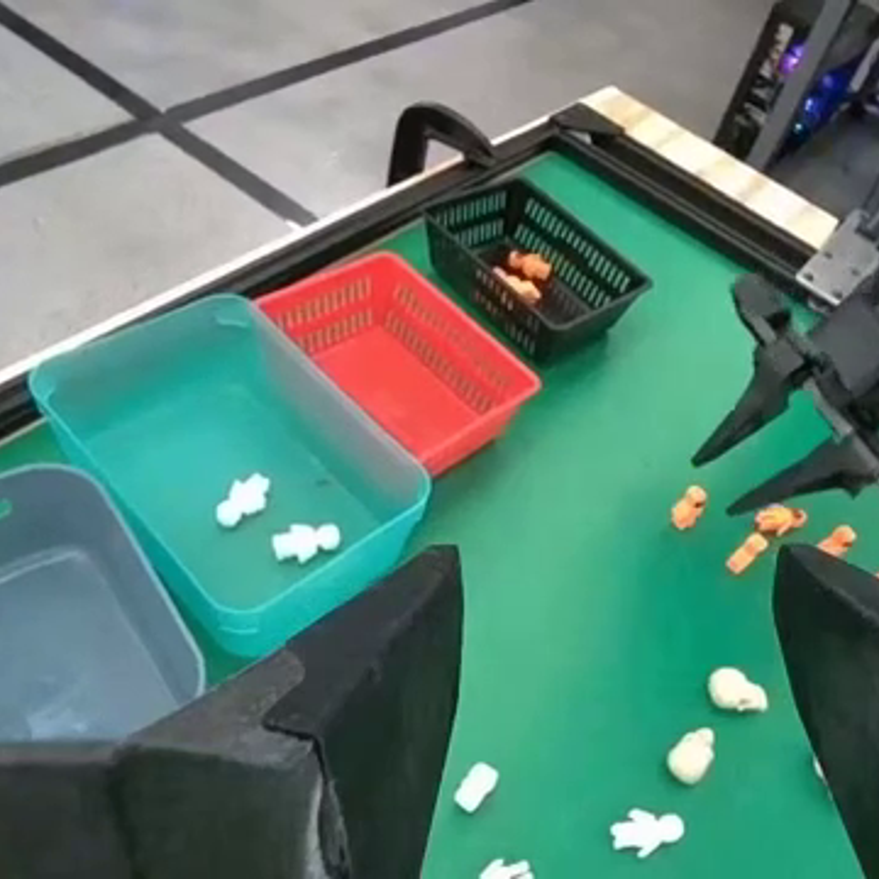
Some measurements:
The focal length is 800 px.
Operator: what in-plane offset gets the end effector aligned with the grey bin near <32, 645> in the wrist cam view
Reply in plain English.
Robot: Before approaching the grey bin near <32, 645>, the arm must first move 26 cm left and 16 cm down.
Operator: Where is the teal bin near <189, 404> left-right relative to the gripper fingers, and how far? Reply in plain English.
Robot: Measured left/right from the fingertips, the teal bin near <189, 404> sits 23 cm left.
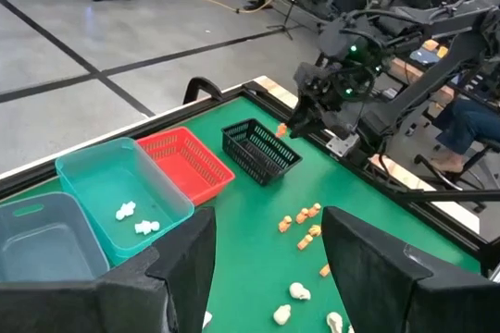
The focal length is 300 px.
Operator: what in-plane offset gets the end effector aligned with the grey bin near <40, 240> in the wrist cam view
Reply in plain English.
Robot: Before approaching the grey bin near <40, 240>, the arm must first move 28 cm left and 17 cm down.
